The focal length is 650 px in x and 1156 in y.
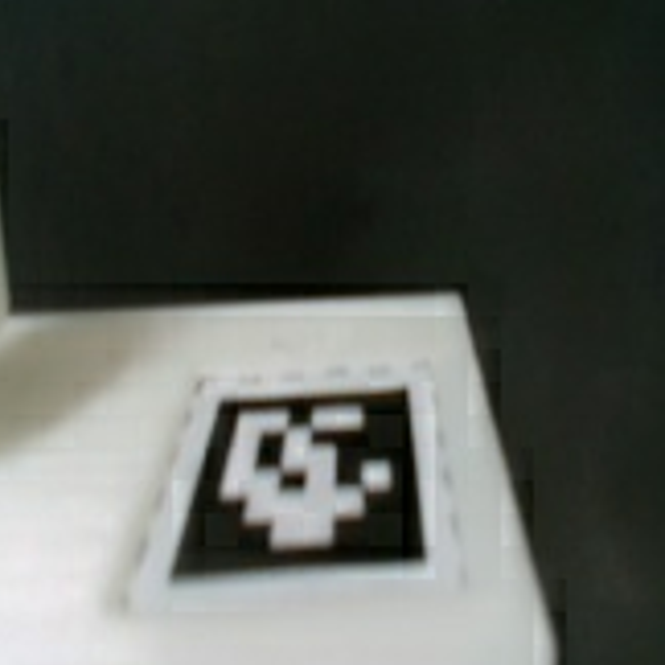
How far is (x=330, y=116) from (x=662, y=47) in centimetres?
6.2

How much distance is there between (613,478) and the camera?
132mm

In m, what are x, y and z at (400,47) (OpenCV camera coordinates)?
(0.012, -0.030, 0.118)

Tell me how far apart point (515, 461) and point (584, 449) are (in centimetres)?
1.4

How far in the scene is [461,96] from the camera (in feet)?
0.39

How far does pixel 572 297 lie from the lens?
4.94 inches

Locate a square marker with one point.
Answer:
(309, 478)

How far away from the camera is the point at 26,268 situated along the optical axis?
130mm

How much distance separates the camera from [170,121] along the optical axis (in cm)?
12.3

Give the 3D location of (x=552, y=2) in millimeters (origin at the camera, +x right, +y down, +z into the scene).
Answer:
(40, -34, 115)

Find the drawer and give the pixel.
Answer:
[199, 617]

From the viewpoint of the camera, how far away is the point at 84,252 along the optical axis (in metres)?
0.13

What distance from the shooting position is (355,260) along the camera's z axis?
0.414 ft

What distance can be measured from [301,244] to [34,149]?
0.05 metres

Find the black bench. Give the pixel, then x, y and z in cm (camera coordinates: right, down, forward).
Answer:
[527, 63], at (3.6, -2.8, 11.7)

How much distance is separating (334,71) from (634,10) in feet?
0.18

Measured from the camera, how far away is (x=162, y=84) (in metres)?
0.12
